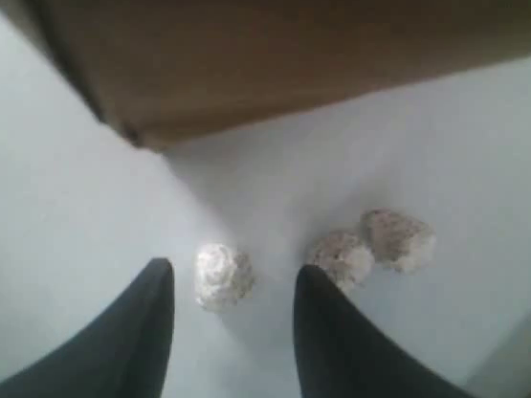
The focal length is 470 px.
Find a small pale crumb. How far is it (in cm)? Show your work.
Position in the image: (344, 257)
Edge pixels: (320, 240), (366, 275)
Span in the image = √((366 - 320)² + (275 - 240)²) = 58 px
Actual span ≈ 1.6 cm
Depth = focal length · actual span / span in the image = 470 · 1.6 / 58 = 13.0 cm
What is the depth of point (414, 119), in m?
0.150
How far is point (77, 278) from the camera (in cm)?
13.2
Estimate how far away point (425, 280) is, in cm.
14.8
